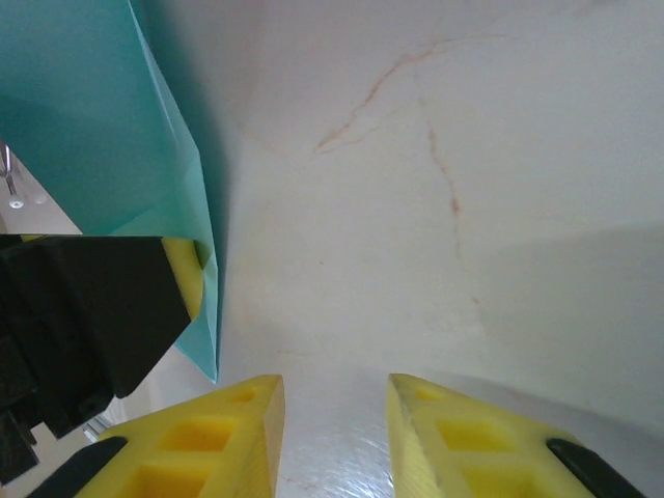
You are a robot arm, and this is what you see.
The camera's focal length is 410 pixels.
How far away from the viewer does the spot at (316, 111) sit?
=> Approximately 5 in
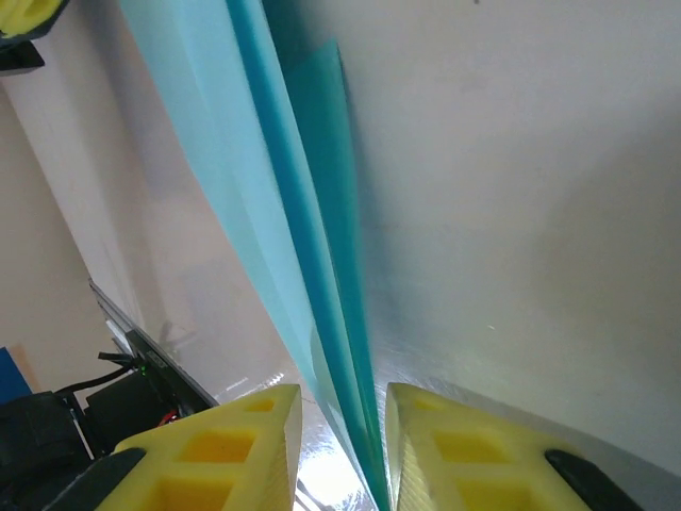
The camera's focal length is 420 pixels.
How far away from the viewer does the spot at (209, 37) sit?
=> Approximately 4 in
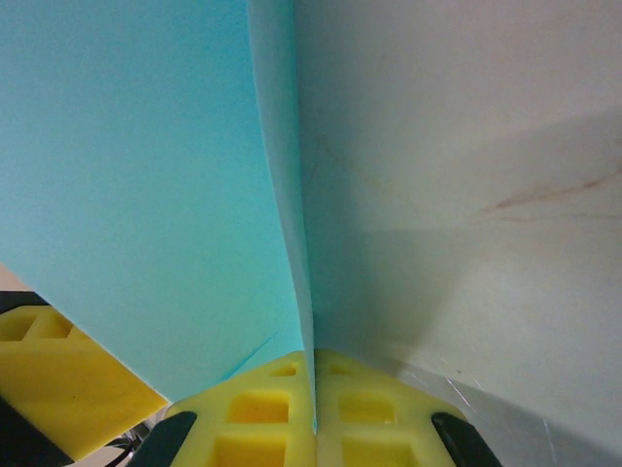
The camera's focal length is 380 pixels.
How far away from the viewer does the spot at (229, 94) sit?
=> Approximately 3 in
